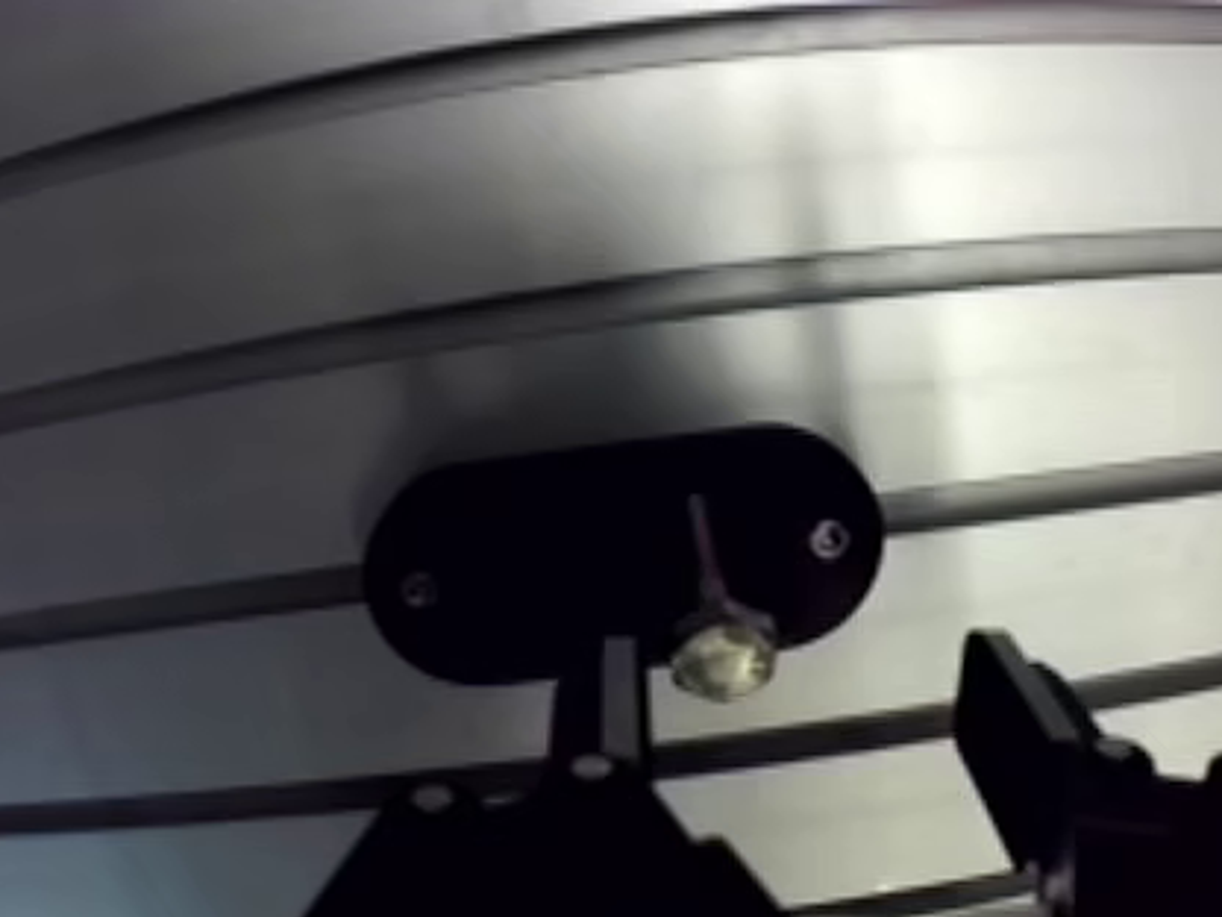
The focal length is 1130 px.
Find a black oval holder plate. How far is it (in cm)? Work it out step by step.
Position in the image: (533, 556)
Edges: (365, 589), (883, 522)
Size in pixels = √((883 - 365)² + (589 - 522)²) = 522 px
Actual size ≈ 10.4 cm
Distance from the camera = focal length · actual size / size in pixels = 1130 · 10.4 / 522 = 22.5 cm
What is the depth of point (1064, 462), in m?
0.225
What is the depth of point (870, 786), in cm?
24.9
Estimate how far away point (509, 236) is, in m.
0.210
